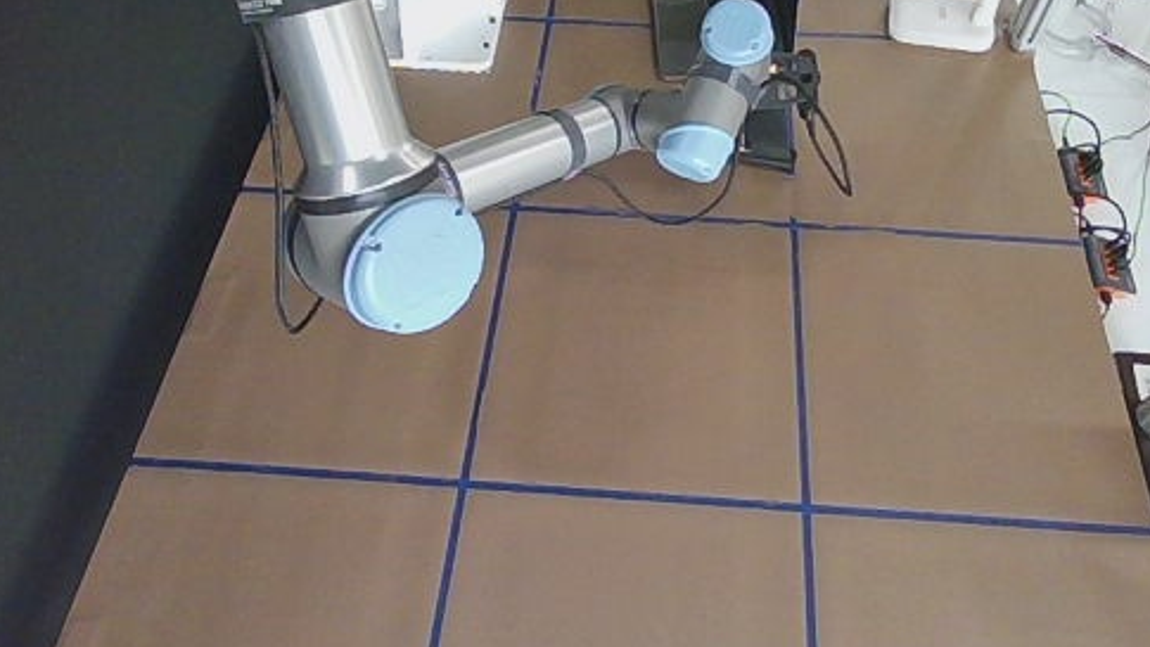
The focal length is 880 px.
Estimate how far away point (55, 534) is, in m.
1.070
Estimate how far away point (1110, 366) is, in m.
1.114
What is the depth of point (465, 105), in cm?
136.6
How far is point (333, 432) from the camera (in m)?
1.060
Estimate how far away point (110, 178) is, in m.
1.106
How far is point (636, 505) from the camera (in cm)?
100.7
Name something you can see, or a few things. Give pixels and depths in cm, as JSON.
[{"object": "white desk lamp", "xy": [921, 20], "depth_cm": 145.1}, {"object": "orange black connector strip", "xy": [1110, 257], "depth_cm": 128.3}]
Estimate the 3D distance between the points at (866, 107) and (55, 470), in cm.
121.2
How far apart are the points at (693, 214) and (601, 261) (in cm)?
14.7
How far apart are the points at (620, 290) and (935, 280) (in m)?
0.428
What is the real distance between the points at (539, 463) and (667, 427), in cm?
15.9
